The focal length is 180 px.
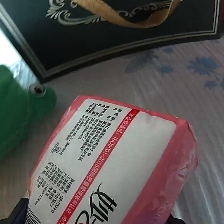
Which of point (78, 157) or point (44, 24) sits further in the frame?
point (44, 24)

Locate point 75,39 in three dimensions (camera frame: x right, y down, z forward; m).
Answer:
(-0.043, -0.094, 0.216)

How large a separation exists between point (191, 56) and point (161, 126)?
0.181 metres

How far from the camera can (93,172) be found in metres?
0.081

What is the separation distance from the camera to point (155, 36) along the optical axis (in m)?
0.229

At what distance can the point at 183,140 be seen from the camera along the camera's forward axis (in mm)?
80

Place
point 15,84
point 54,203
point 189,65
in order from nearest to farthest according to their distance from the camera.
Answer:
1. point 54,203
2. point 15,84
3. point 189,65

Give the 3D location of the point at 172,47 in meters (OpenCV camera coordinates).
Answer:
(0.085, -0.093, 0.235)

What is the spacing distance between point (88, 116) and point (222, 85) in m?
0.172

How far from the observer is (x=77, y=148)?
9.2 cm

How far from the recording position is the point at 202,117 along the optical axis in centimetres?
16.9

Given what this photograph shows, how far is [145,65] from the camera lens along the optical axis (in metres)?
0.221

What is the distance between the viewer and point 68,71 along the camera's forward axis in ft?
0.796

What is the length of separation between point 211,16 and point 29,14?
0.766 feet

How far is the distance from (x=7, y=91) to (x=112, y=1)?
0.498 ft

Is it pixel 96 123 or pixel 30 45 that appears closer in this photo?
pixel 96 123

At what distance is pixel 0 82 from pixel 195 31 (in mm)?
255

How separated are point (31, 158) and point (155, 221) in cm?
14.7

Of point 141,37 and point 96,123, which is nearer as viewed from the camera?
point 96,123

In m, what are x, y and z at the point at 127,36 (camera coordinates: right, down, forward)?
(0.022, -0.100, 0.225)

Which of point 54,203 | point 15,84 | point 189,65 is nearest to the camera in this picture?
point 54,203

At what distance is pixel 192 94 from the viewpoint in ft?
0.610

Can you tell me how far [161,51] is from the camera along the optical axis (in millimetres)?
234
